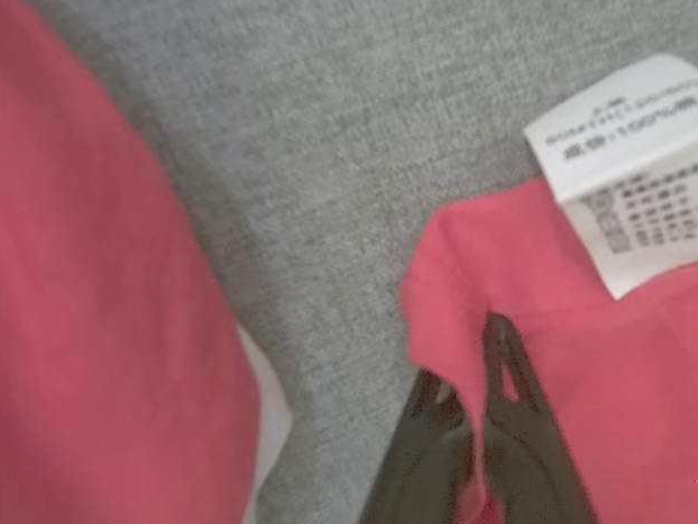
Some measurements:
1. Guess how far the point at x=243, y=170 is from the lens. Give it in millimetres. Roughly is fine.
~95 mm
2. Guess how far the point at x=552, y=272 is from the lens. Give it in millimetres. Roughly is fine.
~95 mm
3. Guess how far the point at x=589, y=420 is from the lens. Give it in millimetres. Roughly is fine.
~100 mm
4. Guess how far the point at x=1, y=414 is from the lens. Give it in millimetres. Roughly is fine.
~73 mm
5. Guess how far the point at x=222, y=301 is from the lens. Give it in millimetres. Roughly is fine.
~85 mm
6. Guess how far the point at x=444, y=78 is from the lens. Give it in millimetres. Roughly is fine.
~92 mm
